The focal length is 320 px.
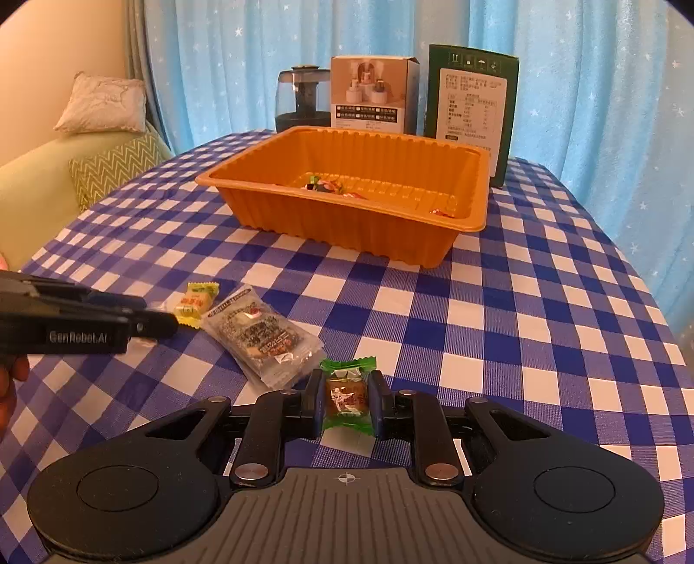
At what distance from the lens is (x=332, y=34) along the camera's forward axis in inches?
26.10

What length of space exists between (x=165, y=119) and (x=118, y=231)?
123.1 cm

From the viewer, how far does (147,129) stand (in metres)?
1.10

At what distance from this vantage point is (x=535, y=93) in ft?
1.66

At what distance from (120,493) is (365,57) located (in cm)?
58.6

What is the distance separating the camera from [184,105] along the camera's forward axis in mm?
1106

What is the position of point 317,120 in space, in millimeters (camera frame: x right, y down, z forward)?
(-53, -346, 560)

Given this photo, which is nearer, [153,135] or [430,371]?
[430,371]

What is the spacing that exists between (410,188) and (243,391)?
326 millimetres

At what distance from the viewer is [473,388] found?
0.18 meters

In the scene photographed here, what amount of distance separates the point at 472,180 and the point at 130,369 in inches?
14.12

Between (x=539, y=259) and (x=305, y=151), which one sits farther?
(x=305, y=151)

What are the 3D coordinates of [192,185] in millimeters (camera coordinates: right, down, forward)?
(-234, -176, 440)

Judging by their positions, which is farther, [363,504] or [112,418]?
[112,418]

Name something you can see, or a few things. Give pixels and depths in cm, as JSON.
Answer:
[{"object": "green-wrapped candy", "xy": [347, 395], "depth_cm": 12.9}]

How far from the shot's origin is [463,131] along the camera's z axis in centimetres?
39.3

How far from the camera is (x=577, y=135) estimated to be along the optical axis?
1.812 ft

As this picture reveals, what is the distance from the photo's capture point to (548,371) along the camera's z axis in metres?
0.19
